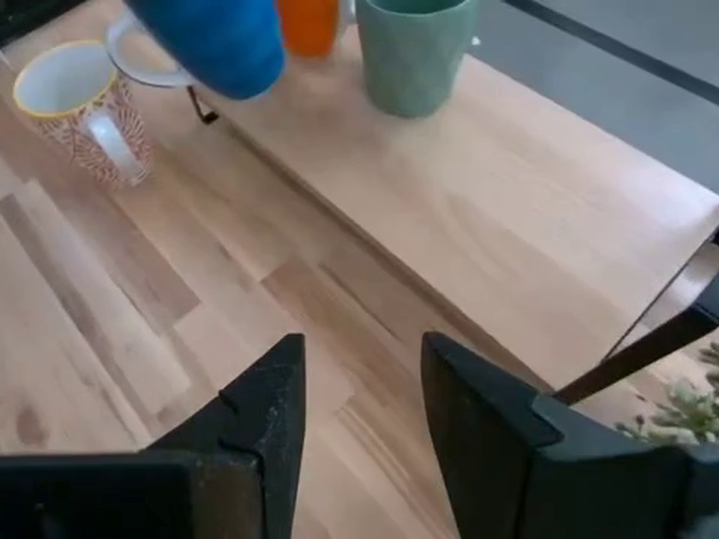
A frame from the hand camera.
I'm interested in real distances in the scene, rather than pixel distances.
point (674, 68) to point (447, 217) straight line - 67 in
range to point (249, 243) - 16 in
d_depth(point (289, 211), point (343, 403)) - 3 in
